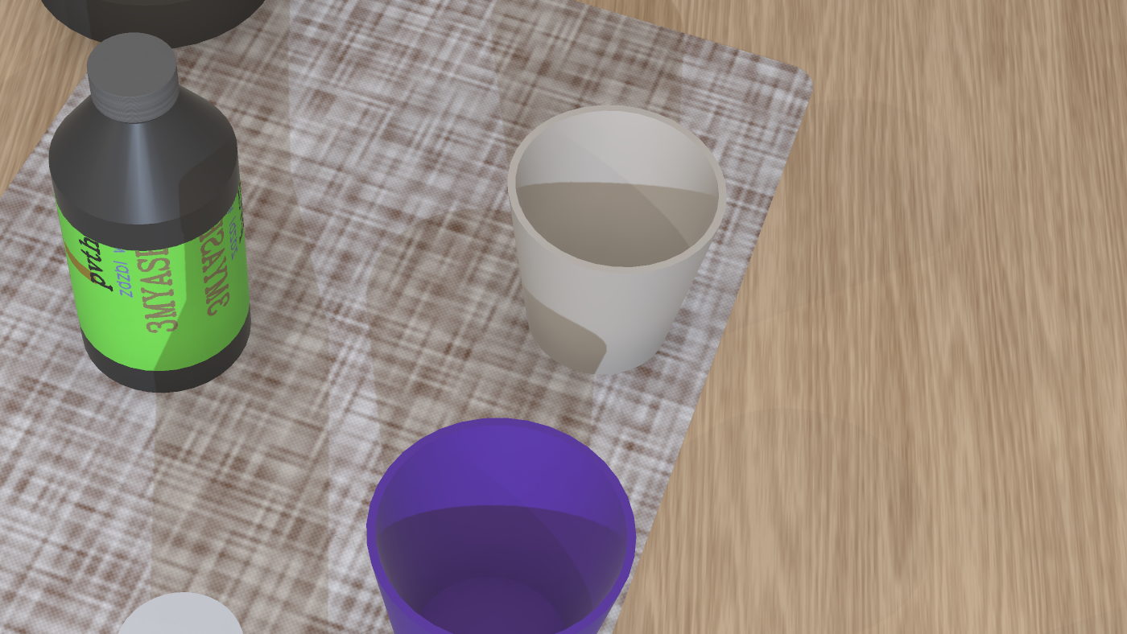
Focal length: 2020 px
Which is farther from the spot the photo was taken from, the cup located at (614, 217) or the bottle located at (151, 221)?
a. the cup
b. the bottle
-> a
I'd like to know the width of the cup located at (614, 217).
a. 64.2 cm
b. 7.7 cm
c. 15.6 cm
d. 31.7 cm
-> b
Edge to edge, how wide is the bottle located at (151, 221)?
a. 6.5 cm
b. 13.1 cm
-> a
